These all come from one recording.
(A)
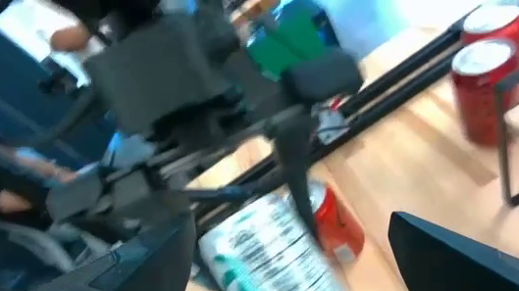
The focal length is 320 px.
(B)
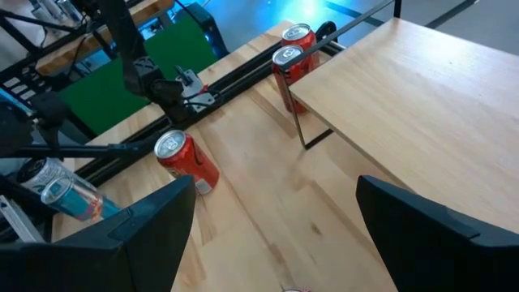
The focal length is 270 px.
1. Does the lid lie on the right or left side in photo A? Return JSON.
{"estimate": "right"}
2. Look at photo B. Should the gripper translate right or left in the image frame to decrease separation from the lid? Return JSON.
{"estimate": "left"}
